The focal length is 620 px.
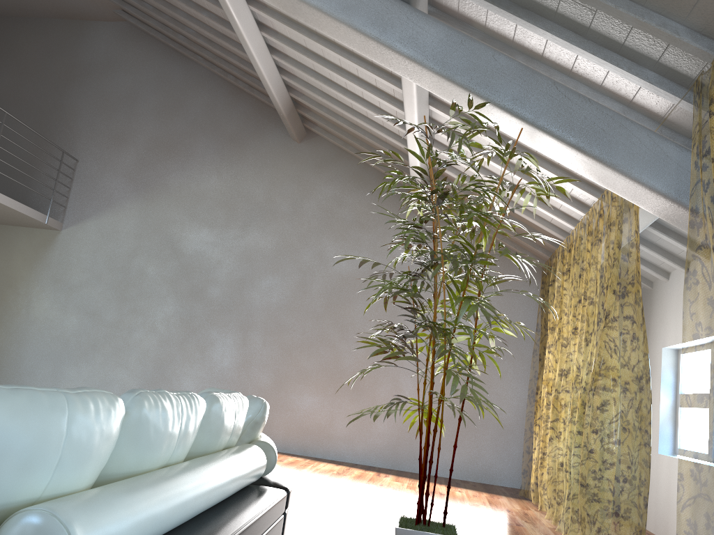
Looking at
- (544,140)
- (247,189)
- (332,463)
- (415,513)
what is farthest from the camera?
(247,189)

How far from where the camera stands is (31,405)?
2.95ft

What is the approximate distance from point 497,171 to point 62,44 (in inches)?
281

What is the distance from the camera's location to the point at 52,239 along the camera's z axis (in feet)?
28.4

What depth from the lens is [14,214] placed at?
7.98m

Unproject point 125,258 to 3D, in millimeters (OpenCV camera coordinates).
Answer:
(-3165, -129, 8466)

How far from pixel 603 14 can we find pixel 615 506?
1037 cm

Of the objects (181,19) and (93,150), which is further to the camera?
(93,150)

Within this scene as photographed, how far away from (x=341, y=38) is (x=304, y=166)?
452 centimetres

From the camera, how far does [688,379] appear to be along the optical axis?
9.17 m

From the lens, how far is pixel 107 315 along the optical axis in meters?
8.32

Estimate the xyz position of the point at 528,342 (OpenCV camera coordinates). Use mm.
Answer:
(2113, 922, 7603)

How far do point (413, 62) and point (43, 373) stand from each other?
6.95 meters

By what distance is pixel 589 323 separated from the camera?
61.7 ft

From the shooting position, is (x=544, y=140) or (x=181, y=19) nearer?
(x=544, y=140)

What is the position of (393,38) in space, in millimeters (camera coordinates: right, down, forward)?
(218, -1366, 3688)

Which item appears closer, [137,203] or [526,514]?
[526,514]

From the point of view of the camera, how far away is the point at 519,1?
3552 millimetres

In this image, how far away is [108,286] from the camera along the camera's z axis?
8.40 m

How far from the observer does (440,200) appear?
2997 millimetres

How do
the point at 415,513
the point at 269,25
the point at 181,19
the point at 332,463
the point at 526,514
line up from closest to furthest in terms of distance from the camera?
the point at 415,513
the point at 526,514
the point at 269,25
the point at 332,463
the point at 181,19

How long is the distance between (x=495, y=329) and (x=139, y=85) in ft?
24.2

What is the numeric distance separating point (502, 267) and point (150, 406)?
22.8ft
